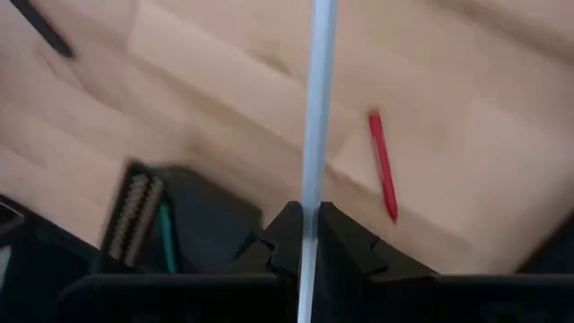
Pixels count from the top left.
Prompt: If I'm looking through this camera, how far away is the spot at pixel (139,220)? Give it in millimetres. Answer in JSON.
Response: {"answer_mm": 245}

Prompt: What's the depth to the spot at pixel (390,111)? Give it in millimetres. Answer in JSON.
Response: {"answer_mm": 209}

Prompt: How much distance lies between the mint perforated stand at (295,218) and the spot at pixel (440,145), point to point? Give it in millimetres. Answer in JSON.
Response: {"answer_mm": null}

